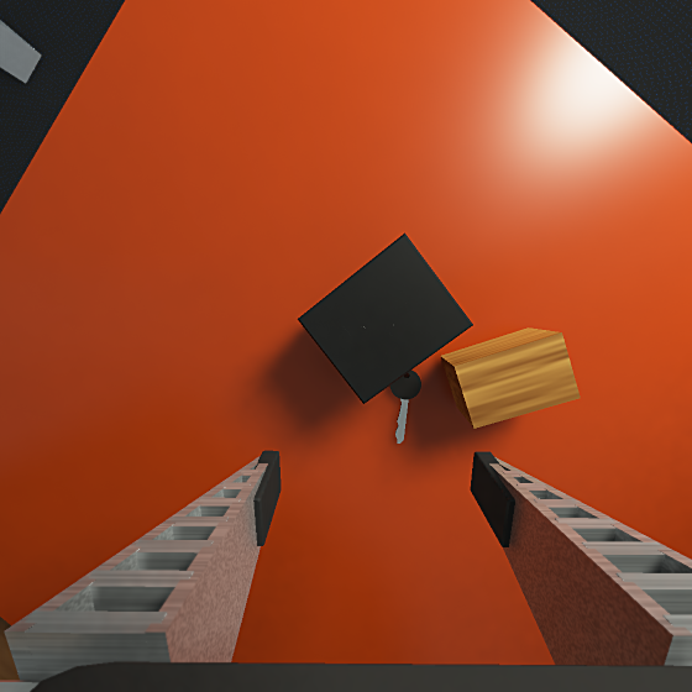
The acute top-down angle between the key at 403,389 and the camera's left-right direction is 86°.
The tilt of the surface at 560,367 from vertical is 90°.
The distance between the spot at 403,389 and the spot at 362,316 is 73mm.
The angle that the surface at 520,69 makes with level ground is 0°.
